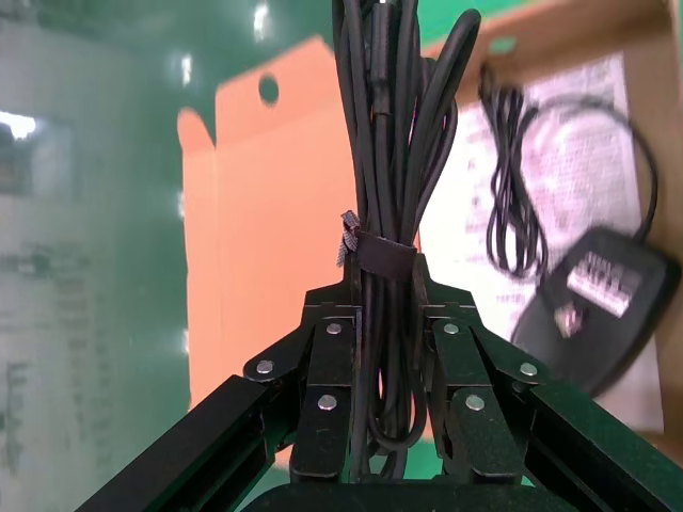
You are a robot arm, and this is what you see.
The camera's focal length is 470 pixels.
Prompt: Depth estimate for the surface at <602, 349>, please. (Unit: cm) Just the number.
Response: 23.9

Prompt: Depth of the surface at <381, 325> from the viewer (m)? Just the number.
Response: 0.149

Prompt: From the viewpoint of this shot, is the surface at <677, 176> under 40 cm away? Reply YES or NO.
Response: YES.

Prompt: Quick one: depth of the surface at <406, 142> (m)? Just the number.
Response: 0.140

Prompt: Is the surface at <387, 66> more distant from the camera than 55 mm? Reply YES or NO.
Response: YES.

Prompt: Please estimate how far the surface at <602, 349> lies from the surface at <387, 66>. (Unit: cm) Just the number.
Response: 19.4

